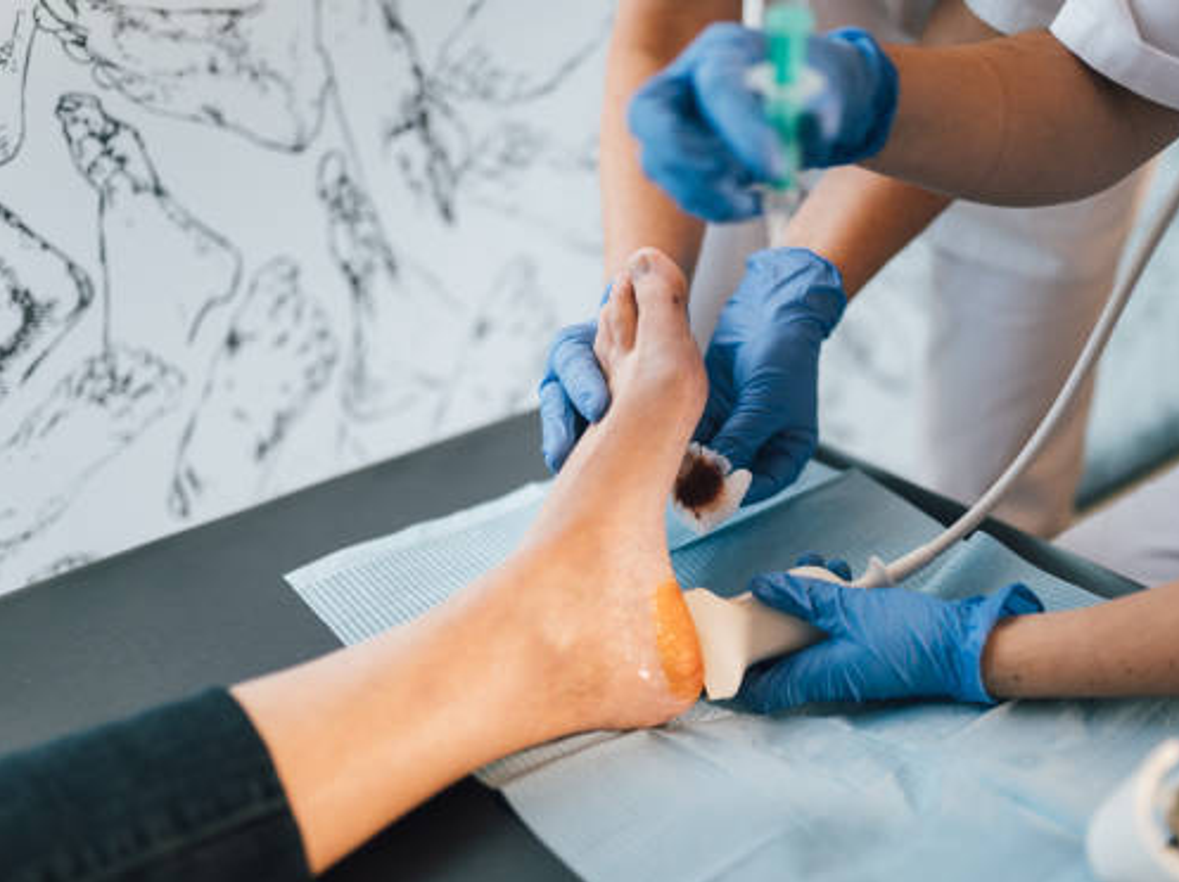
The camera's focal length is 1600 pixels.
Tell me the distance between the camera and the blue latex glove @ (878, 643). approx. 786mm
